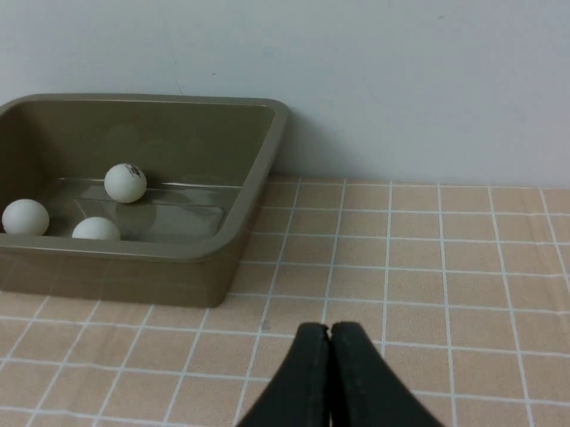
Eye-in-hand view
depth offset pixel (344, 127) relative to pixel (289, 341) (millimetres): 132
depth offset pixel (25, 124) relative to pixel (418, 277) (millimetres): 136
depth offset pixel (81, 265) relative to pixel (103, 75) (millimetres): -156
